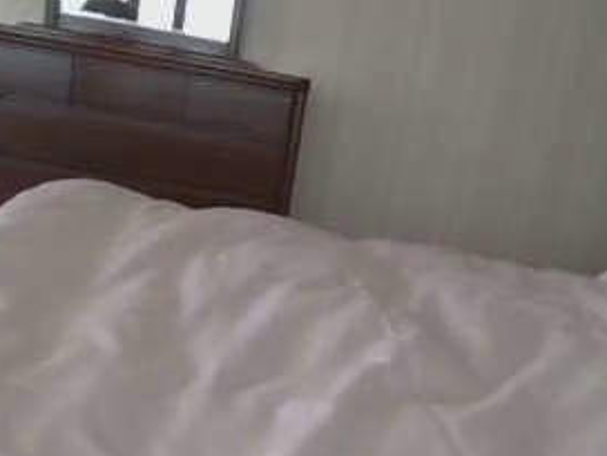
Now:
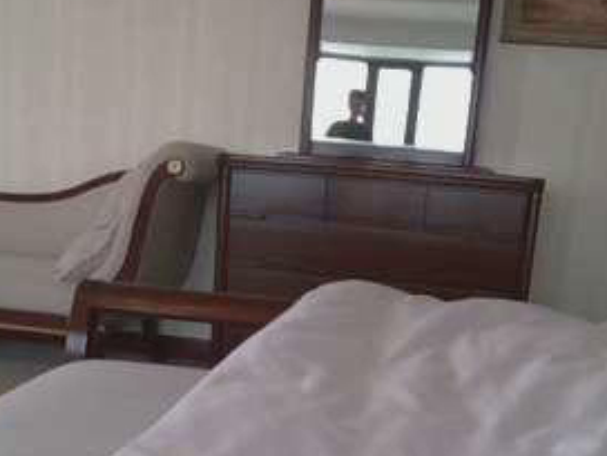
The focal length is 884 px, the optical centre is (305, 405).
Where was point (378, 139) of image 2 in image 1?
[143, 21]
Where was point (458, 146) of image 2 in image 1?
[224, 35]
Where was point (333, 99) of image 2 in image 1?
out of view
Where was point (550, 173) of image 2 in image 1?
[316, 73]
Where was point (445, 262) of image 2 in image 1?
[204, 162]
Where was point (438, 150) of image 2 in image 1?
[205, 39]
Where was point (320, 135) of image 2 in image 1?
[73, 8]
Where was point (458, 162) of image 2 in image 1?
[223, 53]
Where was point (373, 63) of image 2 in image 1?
out of view
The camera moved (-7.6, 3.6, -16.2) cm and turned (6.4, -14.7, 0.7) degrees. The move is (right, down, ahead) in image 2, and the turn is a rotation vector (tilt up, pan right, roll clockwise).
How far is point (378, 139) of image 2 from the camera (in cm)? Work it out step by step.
In image 1: (143, 21)
Lens distortion: small
Without the rotation = (143, 21) rotated by (-6.4, 14.7, -0.7) degrees = (370, 139)
Shift in x = 370 - 378 = -8 px, too small to triangulate
Depth ~ 350.5 cm
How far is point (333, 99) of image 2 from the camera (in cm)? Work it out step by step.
In image 1: out of view, so can't triangulate
Depth ~ 348.3 cm
